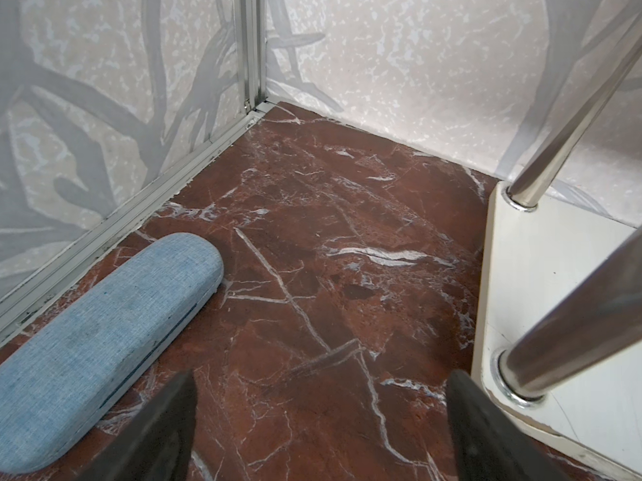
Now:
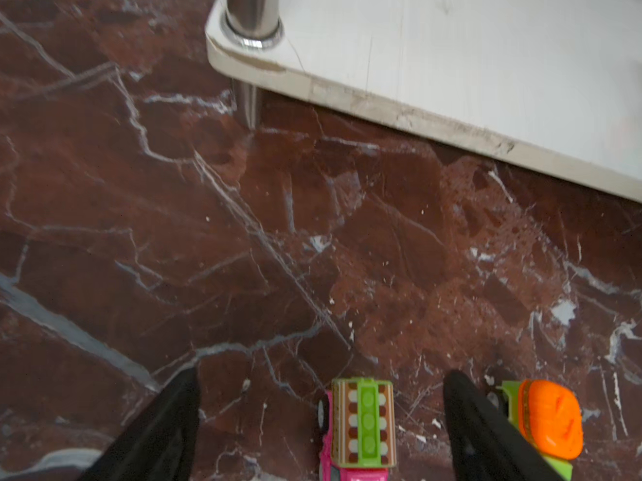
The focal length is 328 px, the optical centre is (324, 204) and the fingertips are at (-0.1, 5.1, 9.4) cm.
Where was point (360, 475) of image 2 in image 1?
out of view
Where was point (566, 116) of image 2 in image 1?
out of view
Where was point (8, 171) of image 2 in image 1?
[284, 449]
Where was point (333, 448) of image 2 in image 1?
out of view
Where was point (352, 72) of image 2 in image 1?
[625, 445]
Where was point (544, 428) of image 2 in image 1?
out of view
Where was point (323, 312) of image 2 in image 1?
out of view
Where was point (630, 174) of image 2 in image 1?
out of view
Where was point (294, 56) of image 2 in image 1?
[567, 425]
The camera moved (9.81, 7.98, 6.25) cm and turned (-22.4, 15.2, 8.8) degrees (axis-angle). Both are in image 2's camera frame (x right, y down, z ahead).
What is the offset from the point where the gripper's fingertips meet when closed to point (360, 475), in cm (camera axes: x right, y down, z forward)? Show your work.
In image 1: out of view, so can't triangulate
Depth by eye ≈ 13.2 cm
Right of the camera ≈ 1.5 cm
Down from the camera ≈ 10.2 cm
From the fingertips = (right, down, depth) − fingertips = (1.5, 10.2, 13.2) − (-0.1, 5.1, 9.4) = (1.6, 5.1, 3.8) cm
Between the fingers? no
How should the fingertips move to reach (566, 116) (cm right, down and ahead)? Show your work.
In image 1: out of view, so can't triangulate
Depth by eye ≈ 19.9 cm
Right of the camera ≈ 14.7 cm
Down from the camera ≈ -5.0 cm
From the fingertips = (right, down, depth) − fingertips = (14.7, -5.0, 19.9) − (-0.1, 5.1, 9.4) = (14.8, -10.1, 10.5) cm
Between the fingers? no
